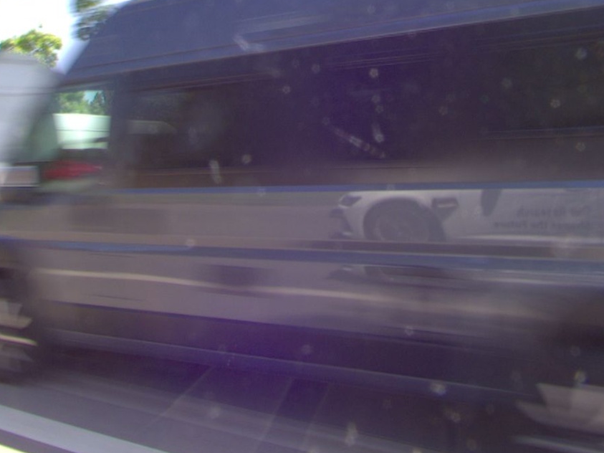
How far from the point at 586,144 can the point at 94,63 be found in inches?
114

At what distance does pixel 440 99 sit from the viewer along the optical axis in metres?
3.08

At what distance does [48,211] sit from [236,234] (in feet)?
5.07

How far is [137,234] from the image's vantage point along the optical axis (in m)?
4.17

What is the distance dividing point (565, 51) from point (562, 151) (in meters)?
0.43

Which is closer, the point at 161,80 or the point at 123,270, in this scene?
the point at 161,80

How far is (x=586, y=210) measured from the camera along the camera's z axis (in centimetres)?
279

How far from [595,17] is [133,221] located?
282 cm

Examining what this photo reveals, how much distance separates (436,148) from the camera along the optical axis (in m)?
3.06

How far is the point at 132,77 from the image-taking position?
4.06 metres

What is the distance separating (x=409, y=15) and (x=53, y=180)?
2.60 meters

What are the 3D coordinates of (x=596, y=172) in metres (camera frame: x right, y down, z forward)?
(1.17, -0.21, 2.76)

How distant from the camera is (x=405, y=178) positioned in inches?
127

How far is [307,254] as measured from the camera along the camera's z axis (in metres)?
3.53

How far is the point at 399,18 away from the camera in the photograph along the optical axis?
3168 mm

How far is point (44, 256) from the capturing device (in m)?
4.64

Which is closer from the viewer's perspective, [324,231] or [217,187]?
[324,231]

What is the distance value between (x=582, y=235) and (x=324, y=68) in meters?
1.38

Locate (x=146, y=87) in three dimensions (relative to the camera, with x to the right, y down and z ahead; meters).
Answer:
(-0.91, -0.78, 4.09)

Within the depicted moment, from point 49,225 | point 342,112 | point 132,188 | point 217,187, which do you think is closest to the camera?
point 342,112

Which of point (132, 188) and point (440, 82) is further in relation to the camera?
point (132, 188)

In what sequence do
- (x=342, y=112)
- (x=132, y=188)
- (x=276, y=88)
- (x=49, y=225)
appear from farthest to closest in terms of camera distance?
(x=49, y=225)
(x=132, y=188)
(x=276, y=88)
(x=342, y=112)

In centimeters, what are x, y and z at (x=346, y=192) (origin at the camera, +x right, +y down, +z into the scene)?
(21, -16, 336)
